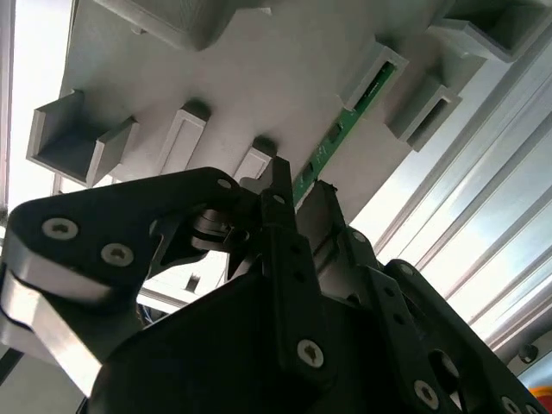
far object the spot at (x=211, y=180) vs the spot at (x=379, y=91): the spot at (x=379, y=91)
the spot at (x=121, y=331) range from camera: 7 centimeters
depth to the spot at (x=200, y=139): 21 centimeters
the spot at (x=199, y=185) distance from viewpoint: 11 centimeters
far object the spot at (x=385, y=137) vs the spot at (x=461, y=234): the spot at (x=461, y=234)
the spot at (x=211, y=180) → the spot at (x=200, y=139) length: 11 centimeters
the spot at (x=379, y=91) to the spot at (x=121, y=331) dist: 16 centimeters
